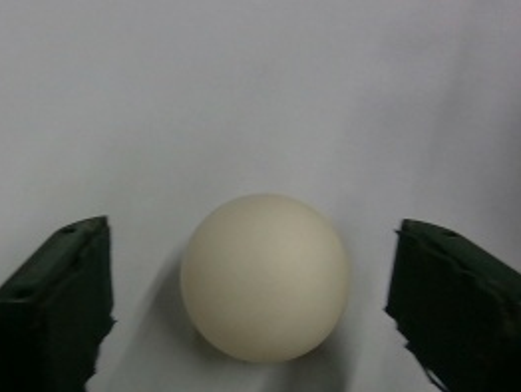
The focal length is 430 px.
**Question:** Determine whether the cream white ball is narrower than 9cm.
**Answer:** yes

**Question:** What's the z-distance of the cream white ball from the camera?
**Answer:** I'd say 8.8cm.

